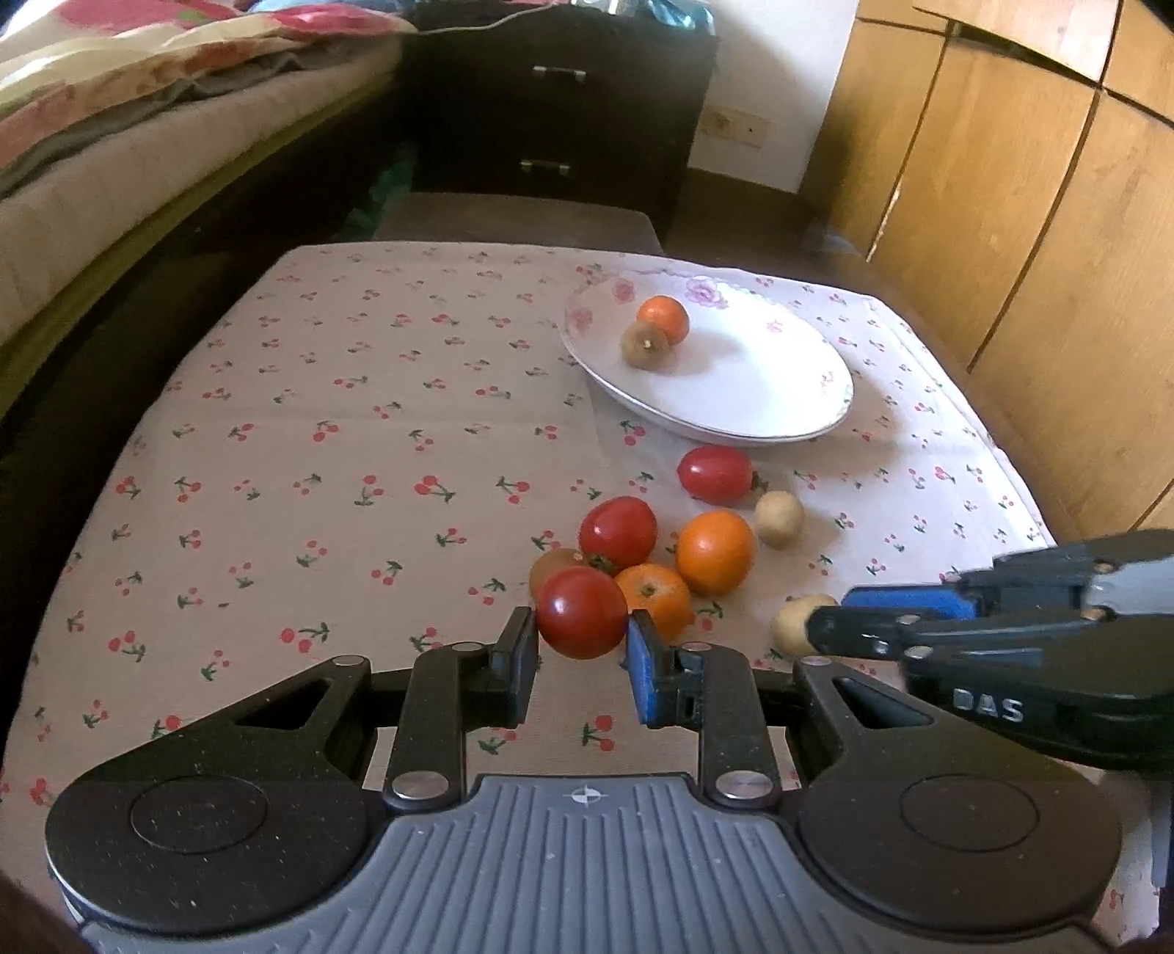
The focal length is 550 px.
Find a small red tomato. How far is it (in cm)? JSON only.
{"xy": [715, 475], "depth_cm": 25.6}
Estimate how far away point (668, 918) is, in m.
0.040
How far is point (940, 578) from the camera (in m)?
0.259
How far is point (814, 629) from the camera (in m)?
0.185
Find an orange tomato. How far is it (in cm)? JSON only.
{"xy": [715, 544], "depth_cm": 21.6}
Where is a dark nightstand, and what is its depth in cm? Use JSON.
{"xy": [580, 104], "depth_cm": 82.8}
